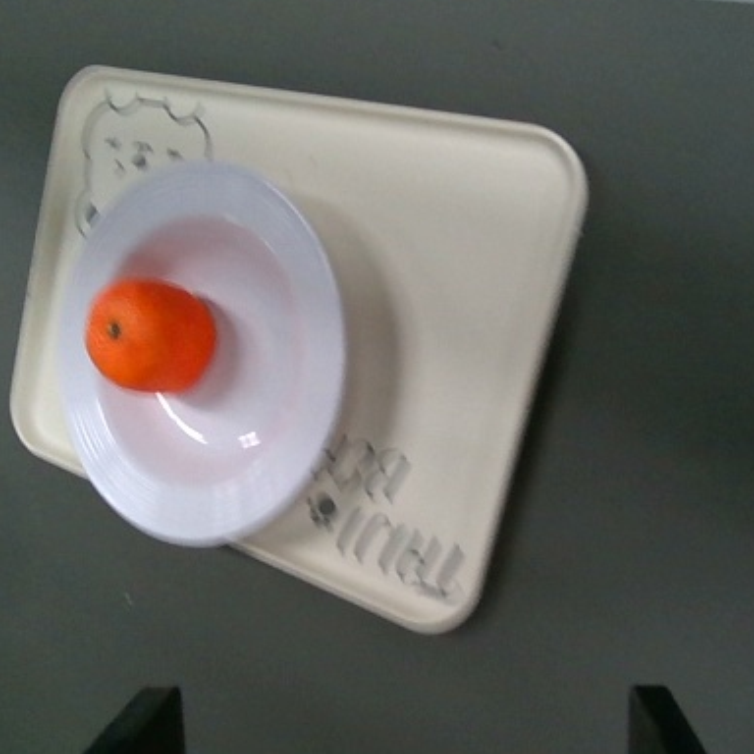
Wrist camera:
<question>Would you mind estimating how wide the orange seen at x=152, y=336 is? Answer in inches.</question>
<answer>2.9 inches</answer>
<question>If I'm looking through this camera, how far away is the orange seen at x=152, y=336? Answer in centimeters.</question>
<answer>43.1 centimeters</answer>
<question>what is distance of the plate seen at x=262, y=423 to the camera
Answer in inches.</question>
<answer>18.4 inches</answer>
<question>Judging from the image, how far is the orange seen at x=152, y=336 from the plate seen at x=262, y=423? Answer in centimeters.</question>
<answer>8.1 centimeters</answer>
